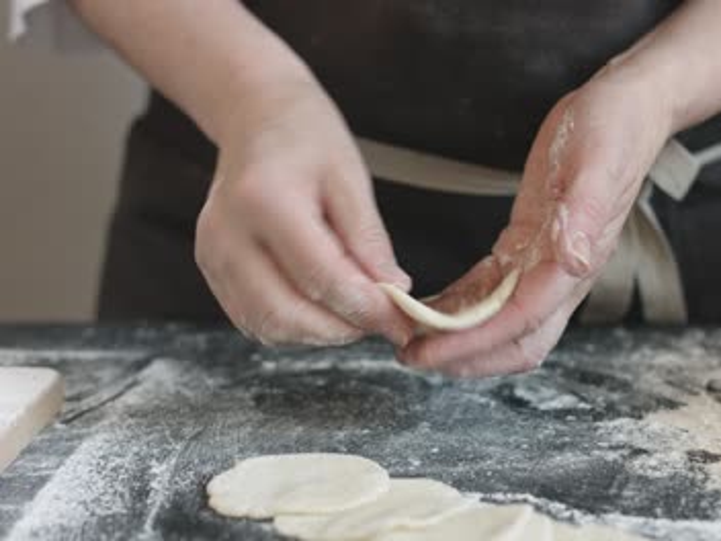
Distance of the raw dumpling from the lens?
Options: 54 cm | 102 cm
102 cm
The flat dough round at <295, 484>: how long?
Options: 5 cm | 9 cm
9 cm
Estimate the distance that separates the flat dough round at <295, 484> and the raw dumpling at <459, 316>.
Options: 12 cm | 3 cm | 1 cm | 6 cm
12 cm
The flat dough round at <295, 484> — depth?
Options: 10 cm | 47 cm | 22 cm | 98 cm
98 cm
